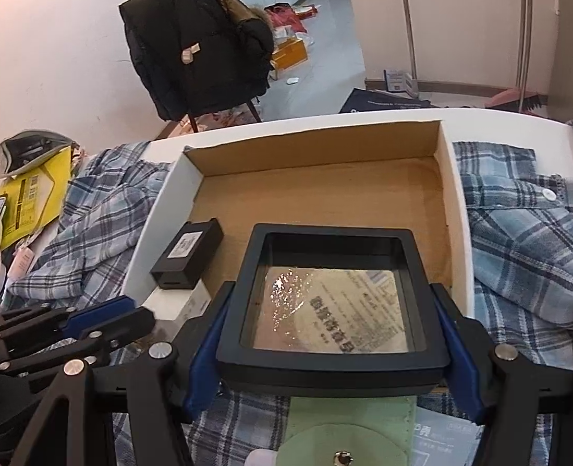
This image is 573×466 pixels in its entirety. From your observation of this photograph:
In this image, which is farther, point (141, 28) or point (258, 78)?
point (258, 78)

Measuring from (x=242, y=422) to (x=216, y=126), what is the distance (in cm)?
179.4

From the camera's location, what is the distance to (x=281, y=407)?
0.184 metres

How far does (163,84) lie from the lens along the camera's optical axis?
50.12 inches

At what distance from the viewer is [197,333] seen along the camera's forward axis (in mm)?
88

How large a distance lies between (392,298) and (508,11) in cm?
141.9

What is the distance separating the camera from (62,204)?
0.404 m

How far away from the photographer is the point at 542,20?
76.4 centimetres

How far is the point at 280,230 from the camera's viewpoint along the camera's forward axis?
134 mm

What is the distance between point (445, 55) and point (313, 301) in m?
1.488

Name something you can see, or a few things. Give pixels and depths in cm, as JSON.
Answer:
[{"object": "black square frame case", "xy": [336, 299], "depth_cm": 11.3}, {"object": "green pouch", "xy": [346, 456], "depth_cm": 13.4}]

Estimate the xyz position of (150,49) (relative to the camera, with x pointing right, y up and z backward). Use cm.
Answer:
(-61.6, 76.2, -113.2)

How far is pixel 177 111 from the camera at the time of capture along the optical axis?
1408 mm

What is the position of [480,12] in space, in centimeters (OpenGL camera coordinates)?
(76.9, 89.5, -89.2)

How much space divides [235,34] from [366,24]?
23.72 inches

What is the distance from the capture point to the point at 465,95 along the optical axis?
4.105 feet

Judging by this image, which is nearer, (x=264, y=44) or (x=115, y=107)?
(x=264, y=44)

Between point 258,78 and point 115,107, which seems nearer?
point 258,78
